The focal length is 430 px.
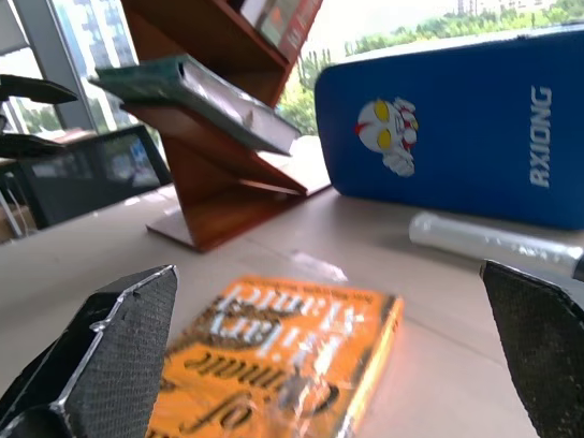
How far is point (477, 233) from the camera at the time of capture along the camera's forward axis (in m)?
0.359

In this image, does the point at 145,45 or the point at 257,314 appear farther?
the point at 145,45

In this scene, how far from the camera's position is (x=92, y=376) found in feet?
0.200

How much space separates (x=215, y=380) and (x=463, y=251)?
0.233m

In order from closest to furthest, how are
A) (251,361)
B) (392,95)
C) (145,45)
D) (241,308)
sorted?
1. (251,361)
2. (241,308)
3. (392,95)
4. (145,45)

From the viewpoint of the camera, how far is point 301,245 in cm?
46.6

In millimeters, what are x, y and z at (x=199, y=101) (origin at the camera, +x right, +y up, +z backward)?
(-88, 112, -406)

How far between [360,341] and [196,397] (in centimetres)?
10.7

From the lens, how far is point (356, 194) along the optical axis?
548 mm

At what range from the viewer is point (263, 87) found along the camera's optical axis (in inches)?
22.11

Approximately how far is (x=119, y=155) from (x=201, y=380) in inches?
42.55

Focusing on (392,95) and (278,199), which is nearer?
(392,95)

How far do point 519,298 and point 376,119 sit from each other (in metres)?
0.428

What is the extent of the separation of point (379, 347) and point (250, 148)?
307 millimetres

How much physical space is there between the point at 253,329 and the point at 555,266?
225mm

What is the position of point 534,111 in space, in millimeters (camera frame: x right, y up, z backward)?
(207, 92, -361)

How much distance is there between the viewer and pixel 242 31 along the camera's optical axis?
1.653 feet

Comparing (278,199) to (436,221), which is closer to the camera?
(436,221)

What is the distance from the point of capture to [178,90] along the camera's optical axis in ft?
1.308

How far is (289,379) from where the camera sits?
0.252m

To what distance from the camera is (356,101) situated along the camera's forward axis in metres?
0.506

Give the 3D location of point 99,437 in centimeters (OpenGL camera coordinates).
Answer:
(-2.9, -3.3, -6.1)

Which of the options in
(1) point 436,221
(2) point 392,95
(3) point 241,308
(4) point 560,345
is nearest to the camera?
(4) point 560,345
